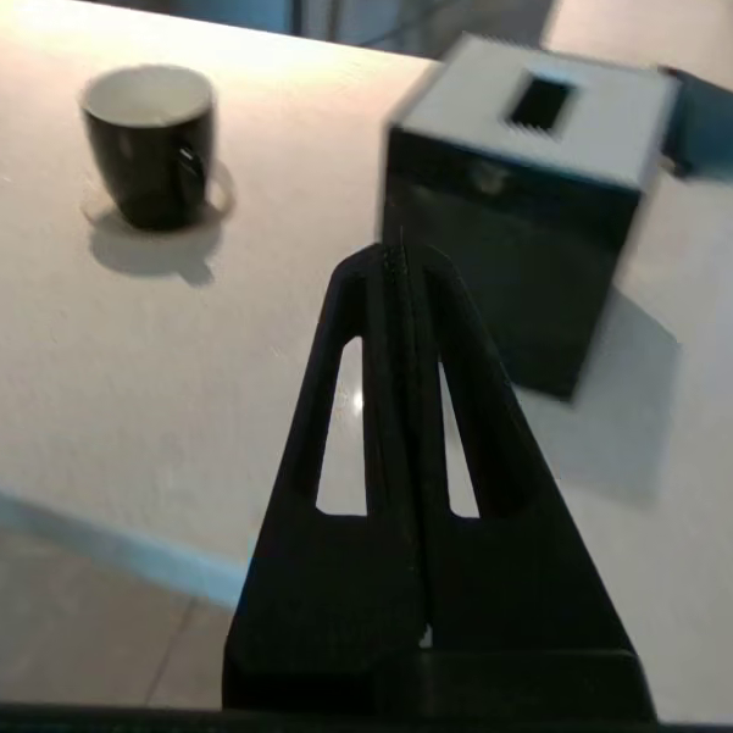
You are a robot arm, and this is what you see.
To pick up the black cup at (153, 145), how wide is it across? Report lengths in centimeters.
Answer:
approximately 8.4 cm
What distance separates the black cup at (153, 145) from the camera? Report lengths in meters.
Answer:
approximately 0.509 m
